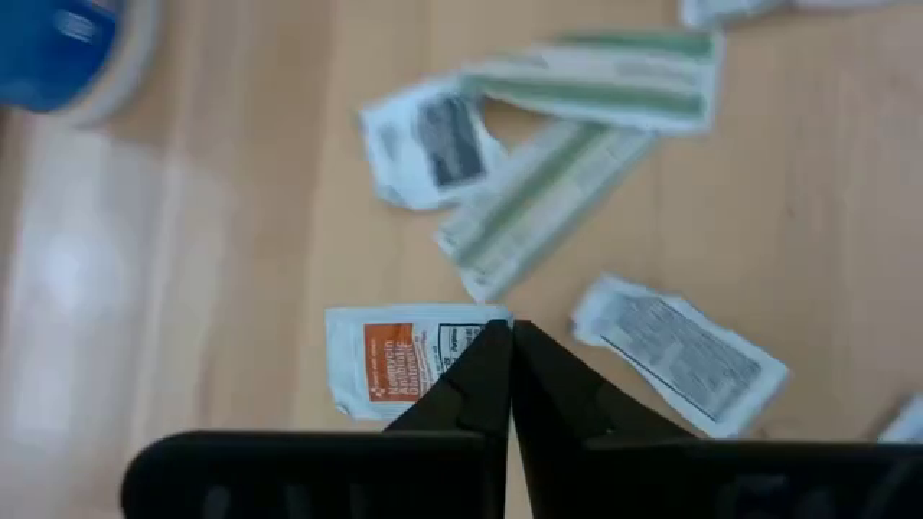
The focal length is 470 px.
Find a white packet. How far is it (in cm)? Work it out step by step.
Position in the image: (716, 376)
Edge pixels: (652, 385), (701, 313)
Size in pixels = √((701 - 652)² + (385 - 313)²) = 87 px
Actual size ≈ 2.7 cm
Distance = focal length × actual size / size in pixels = 470 × 2.7 / 87 = 14.6 cm
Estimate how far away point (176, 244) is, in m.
0.23
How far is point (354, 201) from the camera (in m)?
0.19
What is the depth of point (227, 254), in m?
0.21
